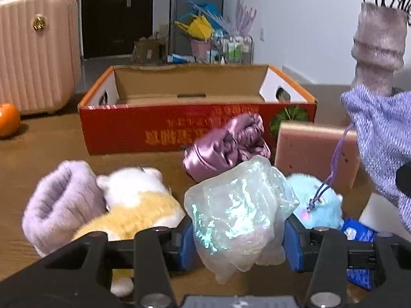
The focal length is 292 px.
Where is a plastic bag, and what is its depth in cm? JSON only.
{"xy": [240, 208], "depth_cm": 13.2}
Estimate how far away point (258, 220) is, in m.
0.127
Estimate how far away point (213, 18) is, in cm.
228.1
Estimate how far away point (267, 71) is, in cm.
59.9
